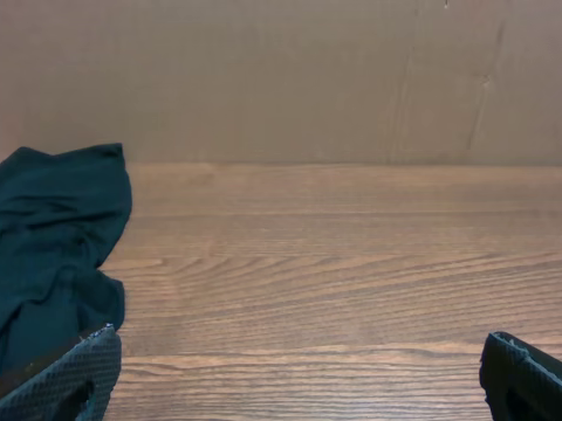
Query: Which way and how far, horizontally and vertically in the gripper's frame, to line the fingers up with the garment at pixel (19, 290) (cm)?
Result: It's 22.1 centimeters left and 11.2 centimeters down in the gripper's frame.
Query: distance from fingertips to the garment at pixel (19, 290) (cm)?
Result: My estimate: 29.8 centimeters.
